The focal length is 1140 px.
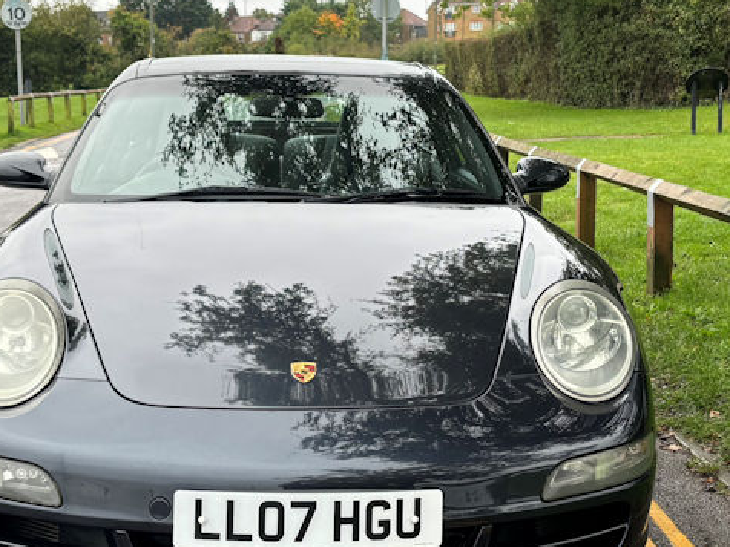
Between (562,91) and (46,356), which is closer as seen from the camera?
(46,356)

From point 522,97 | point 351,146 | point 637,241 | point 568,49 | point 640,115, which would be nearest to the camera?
point 351,146

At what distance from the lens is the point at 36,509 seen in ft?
8.26

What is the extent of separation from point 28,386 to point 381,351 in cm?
83

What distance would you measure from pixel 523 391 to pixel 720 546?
121 centimetres

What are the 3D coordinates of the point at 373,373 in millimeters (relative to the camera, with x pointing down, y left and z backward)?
(232, -20, -2679)

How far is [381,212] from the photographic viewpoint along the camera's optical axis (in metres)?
3.53

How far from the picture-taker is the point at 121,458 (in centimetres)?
249

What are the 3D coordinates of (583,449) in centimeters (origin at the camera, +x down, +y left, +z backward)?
(40, -50, -262)

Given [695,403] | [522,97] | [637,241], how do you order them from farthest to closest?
1. [522,97]
2. [637,241]
3. [695,403]

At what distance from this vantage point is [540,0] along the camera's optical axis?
3608 centimetres

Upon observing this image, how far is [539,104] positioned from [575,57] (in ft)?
11.3

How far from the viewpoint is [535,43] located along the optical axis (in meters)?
38.9

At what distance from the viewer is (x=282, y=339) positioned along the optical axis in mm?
2755

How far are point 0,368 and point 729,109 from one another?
27.7 metres

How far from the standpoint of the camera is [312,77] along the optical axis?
435cm

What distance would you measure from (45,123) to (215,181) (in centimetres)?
2647

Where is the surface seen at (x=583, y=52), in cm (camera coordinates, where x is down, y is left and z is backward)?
(-667, -659, -3430)

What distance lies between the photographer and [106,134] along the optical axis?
4.06 meters

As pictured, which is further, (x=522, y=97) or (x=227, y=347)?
(x=522, y=97)

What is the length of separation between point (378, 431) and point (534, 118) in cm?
2875

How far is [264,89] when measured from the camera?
167 inches

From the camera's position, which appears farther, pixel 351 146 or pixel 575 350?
pixel 351 146
